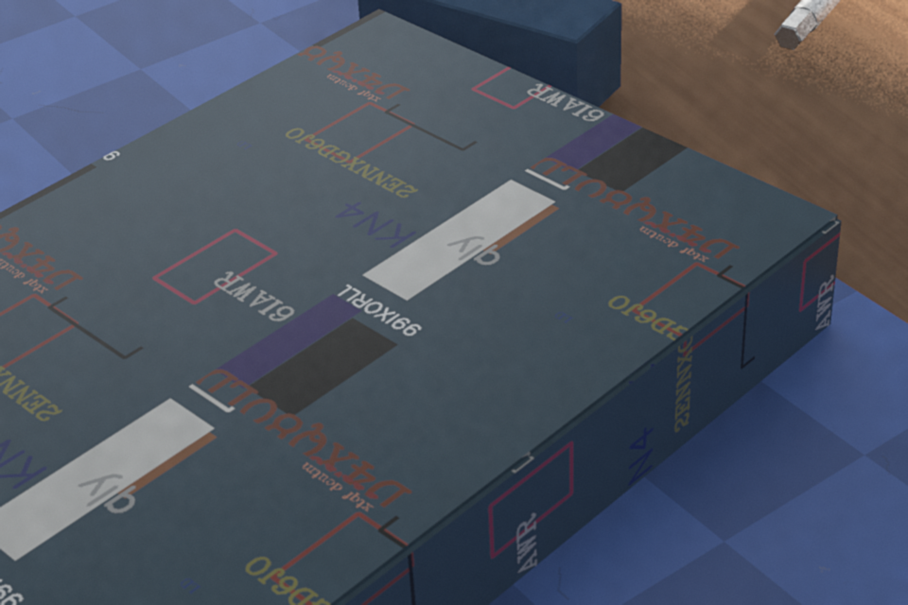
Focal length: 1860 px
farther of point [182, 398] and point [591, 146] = Point [591, 146]
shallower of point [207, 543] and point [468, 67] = Point [207, 543]
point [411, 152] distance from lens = 39.0 centimetres
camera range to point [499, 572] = 32.3 centimetres
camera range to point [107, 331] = 34.7 centimetres
